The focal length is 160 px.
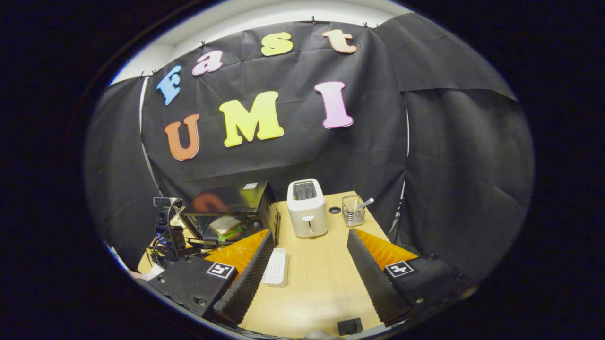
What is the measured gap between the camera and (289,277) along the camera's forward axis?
0.347 m

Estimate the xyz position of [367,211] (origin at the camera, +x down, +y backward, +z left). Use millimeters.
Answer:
(187, -599, -270)

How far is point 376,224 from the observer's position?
1.682 feet

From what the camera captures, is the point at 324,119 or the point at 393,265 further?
the point at 324,119

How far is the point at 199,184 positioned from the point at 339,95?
1.041m

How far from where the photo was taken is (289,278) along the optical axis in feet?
1.122

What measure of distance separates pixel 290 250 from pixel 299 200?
0.206m

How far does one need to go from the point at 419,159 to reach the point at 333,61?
2.653ft

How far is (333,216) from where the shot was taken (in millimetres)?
620

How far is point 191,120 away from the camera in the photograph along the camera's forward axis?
68.4cm

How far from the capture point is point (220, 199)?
1.614 feet

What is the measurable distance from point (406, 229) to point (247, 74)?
1.567m

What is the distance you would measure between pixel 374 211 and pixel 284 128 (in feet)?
2.763

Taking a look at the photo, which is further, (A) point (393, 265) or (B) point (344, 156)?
(B) point (344, 156)

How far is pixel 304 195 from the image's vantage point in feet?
1.671

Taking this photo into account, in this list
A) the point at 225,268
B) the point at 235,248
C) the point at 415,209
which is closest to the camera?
the point at 225,268

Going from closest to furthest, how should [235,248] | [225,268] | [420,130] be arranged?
[225,268]
[235,248]
[420,130]

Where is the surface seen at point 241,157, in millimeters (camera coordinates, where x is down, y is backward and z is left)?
(-102, -801, 362)

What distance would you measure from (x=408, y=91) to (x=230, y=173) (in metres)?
1.176

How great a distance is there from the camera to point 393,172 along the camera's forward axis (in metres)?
0.854

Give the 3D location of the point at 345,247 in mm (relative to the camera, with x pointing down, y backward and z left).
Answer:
(279, -441, -133)

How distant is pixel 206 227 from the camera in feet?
1.599

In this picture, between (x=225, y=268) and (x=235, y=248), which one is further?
(x=235, y=248)
